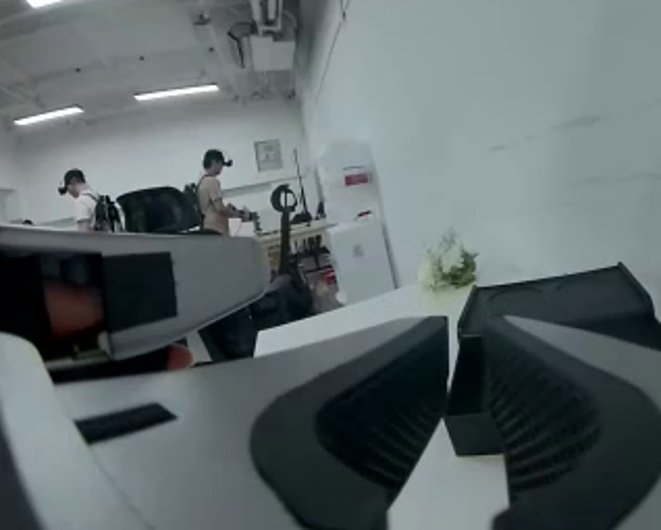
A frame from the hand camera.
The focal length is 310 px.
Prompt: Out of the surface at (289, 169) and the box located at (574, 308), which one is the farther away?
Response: The surface at (289, 169).

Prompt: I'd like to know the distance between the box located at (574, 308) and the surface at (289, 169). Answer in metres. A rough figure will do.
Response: 5.82 metres.

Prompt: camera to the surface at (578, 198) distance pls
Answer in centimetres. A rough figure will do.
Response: 41 centimetres.

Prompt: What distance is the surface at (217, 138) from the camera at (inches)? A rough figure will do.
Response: 220 inches.

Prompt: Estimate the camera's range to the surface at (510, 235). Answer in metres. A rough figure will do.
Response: 0.65 metres.

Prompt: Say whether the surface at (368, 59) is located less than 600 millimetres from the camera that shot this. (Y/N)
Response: N.

